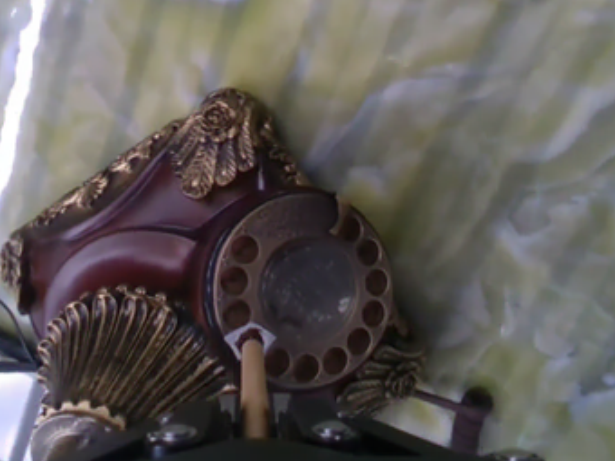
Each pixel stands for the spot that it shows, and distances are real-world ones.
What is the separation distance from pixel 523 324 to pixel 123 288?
0.204 m

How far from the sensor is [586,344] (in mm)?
423

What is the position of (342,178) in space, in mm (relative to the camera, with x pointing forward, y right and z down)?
(420, 18, -27)

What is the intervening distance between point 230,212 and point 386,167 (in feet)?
0.297

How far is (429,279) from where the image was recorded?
0.430 metres

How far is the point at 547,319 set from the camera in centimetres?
42.3

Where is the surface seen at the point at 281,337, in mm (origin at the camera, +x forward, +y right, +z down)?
(348, -11, 45)

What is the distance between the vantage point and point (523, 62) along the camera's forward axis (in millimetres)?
375

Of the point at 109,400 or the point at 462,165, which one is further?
the point at 462,165

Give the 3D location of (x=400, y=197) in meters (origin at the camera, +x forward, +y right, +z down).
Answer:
(0.416, 0.047, -0.017)

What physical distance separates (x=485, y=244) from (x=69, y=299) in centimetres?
20.5

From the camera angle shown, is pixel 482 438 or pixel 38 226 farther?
pixel 482 438

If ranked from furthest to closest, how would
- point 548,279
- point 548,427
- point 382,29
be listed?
point 548,427
point 548,279
point 382,29

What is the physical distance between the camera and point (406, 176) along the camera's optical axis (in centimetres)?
41.1

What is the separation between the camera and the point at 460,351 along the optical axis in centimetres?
44.3

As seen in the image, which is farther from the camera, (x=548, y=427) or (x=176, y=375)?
(x=548, y=427)

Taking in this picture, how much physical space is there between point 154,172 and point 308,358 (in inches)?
4.60

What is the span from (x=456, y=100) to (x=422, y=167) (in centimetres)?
3.8

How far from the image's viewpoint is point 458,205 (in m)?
0.411

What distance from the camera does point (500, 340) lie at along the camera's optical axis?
43.5 centimetres

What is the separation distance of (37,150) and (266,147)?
149mm

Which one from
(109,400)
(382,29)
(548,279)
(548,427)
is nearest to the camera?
(109,400)

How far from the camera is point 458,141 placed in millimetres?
398
